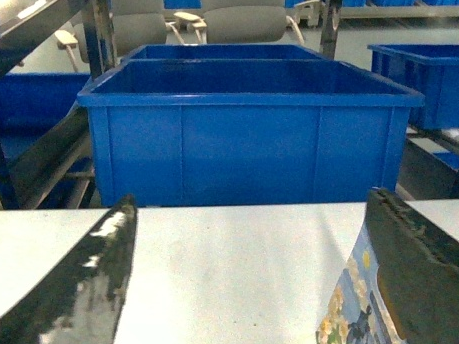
The displacement from the fingertips to the flowered bag at (352, 307) in the end-effector frame is 8.8 centimeters to the right, 20.2 centimeters down and 10.8 centimeters forward.
